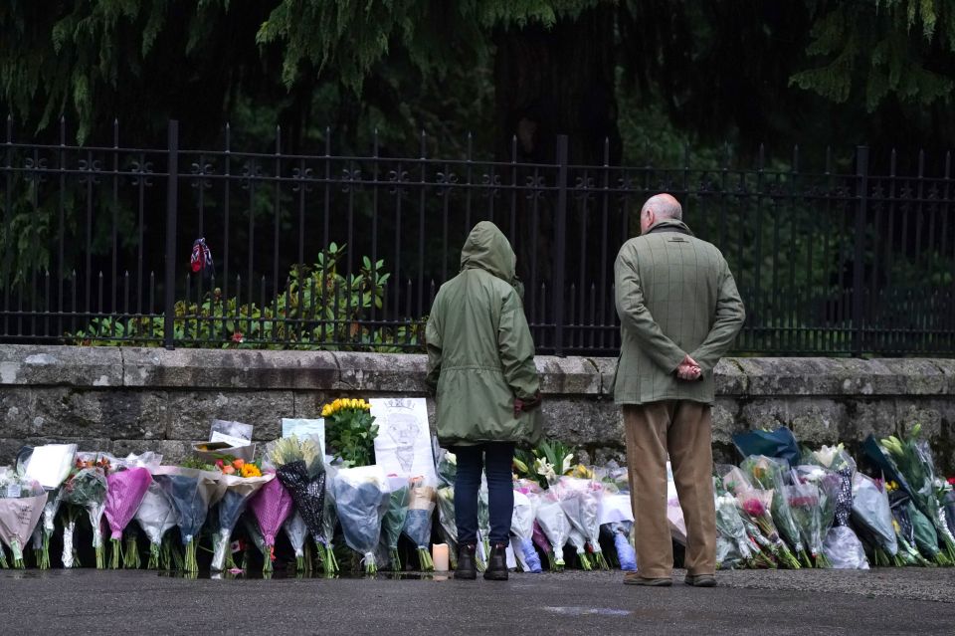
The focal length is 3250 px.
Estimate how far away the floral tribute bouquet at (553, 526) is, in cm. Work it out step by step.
Endpoints: (539, 498), (564, 563)
Actual size ≈ 33.3 cm
Apparent size = √((564 − 539)² + (563 − 498)²) = 70 px
Depth = focal length × actual size / apparent size = 3250 × 33.3 / 70 = 1546.1 cm
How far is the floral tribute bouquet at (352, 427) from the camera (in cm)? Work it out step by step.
Endpoints: (349, 397), (349, 466)
Actual size ≈ 35.2 cm
Apparent size = 466 − 397 = 69 px
Depth = focal length × actual size / apparent size = 3250 × 35.2 / 69 = 1658.0 cm
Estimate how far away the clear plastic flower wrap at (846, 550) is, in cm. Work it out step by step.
Endpoints: (823, 550), (864, 549)
Actual size ≈ 20.7 cm
Apparent size = √((864 − 823)² + (550 − 549)²) = 41 px
Depth = focal length × actual size / apparent size = 3250 × 20.7 / 41 = 1640.9 cm
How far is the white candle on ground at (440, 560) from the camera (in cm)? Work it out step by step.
Endpoints: (440, 543), (441, 573)
Actual size ≈ 14.0 cm
Apparent size = √((441 − 440)² + (573 − 543)²) = 30 px
Depth = focal length × actual size / apparent size = 3250 × 14.0 / 30 = 1516.7 cm
